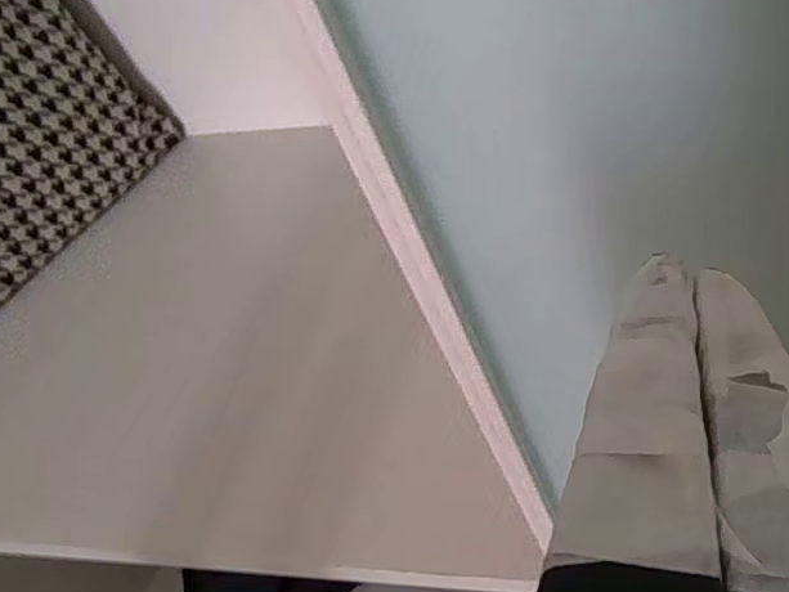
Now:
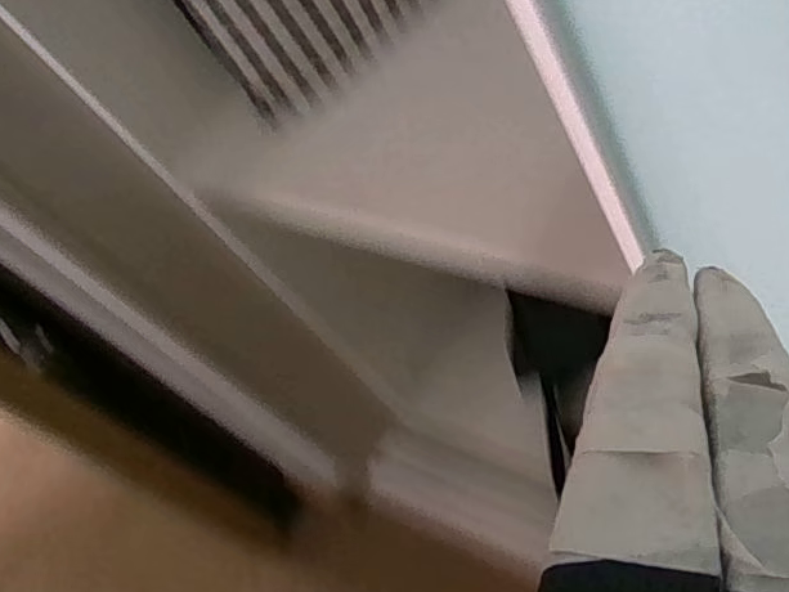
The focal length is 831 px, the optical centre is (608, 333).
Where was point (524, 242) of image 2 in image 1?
[135, 533]
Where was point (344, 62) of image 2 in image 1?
out of view
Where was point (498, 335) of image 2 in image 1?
out of view
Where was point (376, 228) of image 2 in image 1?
out of view
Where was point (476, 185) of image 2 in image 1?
[84, 479]
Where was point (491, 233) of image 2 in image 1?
[98, 529]
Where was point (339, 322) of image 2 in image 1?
out of view
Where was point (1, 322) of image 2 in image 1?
out of view
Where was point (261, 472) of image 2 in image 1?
out of view
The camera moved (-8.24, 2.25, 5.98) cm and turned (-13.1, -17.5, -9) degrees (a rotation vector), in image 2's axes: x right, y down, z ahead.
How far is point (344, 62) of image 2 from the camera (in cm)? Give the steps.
Match in image 1: out of view, so can't triangulate
Depth ~ 73.8 cm
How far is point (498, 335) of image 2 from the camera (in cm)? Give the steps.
Match in image 1: out of view, so can't triangulate
Depth ~ 113.4 cm
